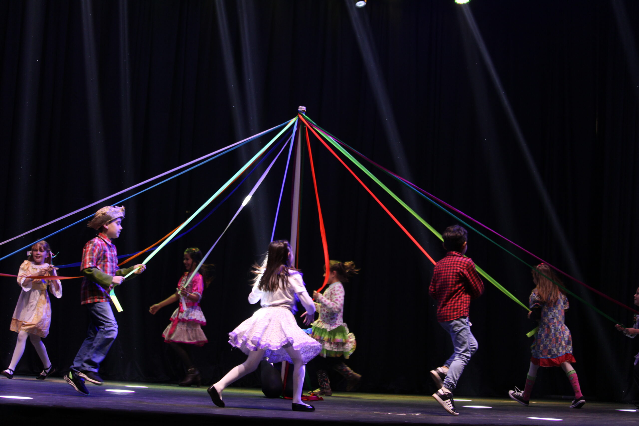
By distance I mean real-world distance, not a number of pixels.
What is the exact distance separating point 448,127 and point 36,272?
516cm

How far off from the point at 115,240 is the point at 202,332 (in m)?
1.64

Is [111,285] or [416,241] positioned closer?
[111,285]

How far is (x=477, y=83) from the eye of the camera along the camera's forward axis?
7391 mm

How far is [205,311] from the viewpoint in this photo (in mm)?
6727

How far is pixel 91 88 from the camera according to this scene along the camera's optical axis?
7.07 meters

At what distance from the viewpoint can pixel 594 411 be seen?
5.30 metres

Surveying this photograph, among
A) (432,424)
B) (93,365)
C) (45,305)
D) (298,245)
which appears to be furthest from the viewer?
(298,245)

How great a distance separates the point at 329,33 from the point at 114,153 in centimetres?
318

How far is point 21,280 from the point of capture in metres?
5.66

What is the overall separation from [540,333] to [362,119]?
133 inches

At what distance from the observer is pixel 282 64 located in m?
7.29

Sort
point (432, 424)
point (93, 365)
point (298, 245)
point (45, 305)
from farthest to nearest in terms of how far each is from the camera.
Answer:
point (298, 245) > point (45, 305) > point (93, 365) > point (432, 424)

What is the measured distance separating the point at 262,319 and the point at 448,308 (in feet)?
4.91

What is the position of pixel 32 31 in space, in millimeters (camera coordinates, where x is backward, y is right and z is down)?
(-7004, -3604, -2276)

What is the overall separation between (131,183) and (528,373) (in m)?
4.98

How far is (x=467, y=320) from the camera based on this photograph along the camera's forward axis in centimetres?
437

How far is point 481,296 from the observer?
22.7ft

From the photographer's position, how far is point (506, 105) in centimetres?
735

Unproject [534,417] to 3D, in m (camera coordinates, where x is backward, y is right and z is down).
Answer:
(-4.31, 1.66, 1.58)

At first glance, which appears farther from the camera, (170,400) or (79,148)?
(79,148)

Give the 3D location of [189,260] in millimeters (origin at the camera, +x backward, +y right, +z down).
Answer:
(-6336, -1474, 542)

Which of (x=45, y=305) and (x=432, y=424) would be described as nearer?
(x=432, y=424)
